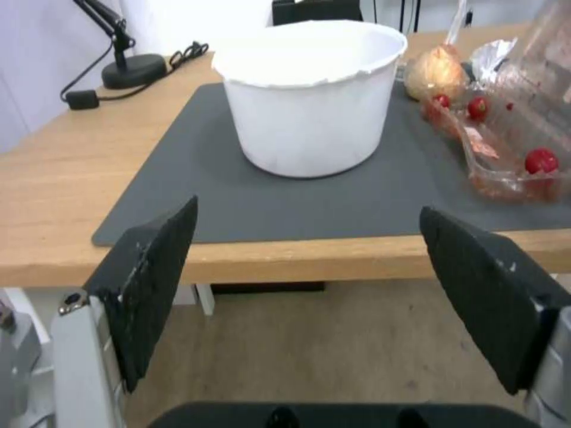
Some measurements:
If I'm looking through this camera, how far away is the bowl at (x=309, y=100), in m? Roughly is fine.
about 0.27 meters
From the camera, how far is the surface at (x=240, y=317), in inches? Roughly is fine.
about 47 inches
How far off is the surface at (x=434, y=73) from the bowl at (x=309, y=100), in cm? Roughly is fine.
about 25 centimeters
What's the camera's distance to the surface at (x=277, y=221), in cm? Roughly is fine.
about 29 centimeters
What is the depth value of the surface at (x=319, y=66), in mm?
about 440 millimeters
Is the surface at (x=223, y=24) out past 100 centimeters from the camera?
no
